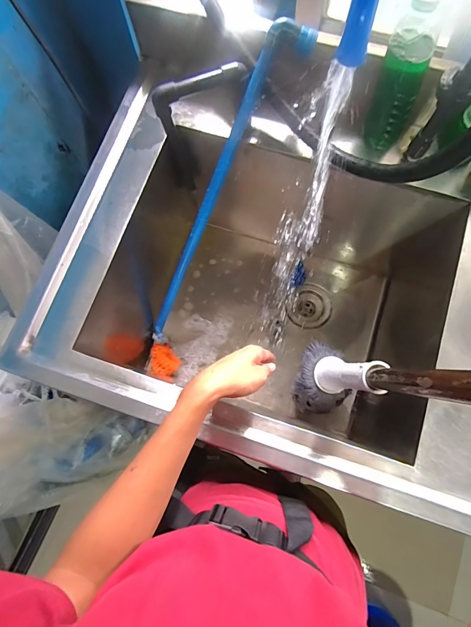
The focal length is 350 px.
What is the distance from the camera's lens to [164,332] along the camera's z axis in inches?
34.26

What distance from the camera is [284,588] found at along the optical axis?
30.2 centimetres

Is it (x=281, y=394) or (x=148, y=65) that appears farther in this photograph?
(x=281, y=394)

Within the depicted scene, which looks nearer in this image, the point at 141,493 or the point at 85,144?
the point at 141,493

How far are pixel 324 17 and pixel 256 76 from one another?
20.9 cm

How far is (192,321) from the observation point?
2.885 ft

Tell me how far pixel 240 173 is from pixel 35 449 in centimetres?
79.5

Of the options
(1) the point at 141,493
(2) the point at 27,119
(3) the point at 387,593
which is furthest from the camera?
(3) the point at 387,593

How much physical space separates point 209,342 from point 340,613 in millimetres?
609

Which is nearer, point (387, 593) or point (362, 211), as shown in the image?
point (362, 211)

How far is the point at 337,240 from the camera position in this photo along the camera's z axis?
36.60 inches

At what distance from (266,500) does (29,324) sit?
431mm

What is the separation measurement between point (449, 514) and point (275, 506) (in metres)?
0.214

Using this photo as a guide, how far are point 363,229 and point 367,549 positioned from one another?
5.087 ft

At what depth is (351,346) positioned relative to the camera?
2.767ft

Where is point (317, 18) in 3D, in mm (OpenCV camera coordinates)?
(141, -508, 602)

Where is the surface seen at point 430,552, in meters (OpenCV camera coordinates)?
(0.835, 1.027, 1.477)

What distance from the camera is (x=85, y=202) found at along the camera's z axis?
1.882 ft

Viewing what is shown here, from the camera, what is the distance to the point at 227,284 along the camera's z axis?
2.887 feet

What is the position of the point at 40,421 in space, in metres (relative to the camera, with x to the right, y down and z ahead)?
(-0.348, 0.193, 0.629)

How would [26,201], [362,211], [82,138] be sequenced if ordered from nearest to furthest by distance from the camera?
[26,201] → [82,138] → [362,211]

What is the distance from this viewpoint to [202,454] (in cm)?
73.8

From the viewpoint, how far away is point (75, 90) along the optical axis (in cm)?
72.0
